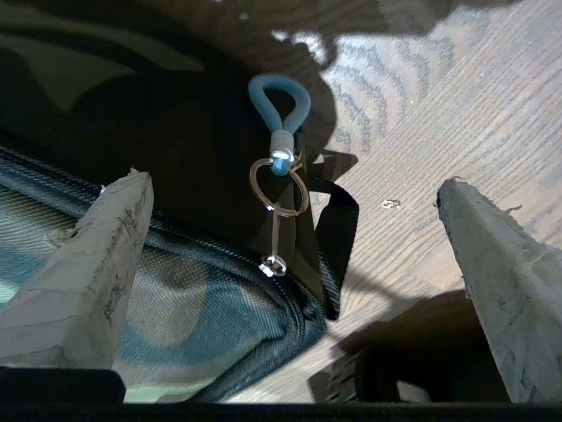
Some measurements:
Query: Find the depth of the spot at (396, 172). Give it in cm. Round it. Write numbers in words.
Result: thirty-three centimetres
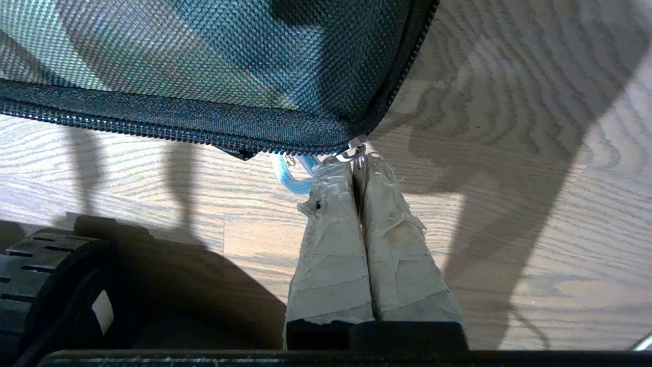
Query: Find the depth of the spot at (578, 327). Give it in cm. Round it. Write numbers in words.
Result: forty-five centimetres
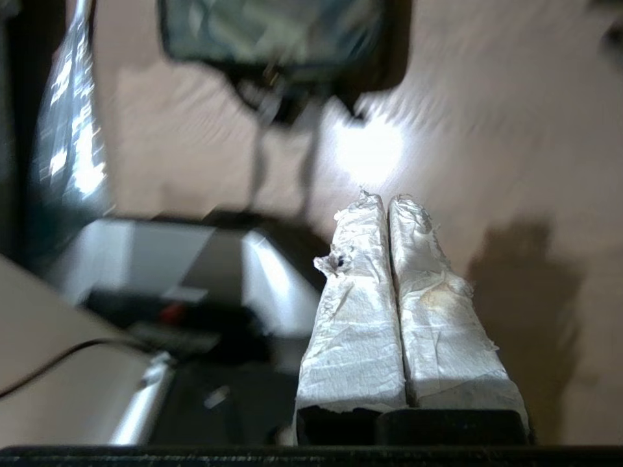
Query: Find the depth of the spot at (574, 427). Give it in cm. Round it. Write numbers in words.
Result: seventy-four centimetres
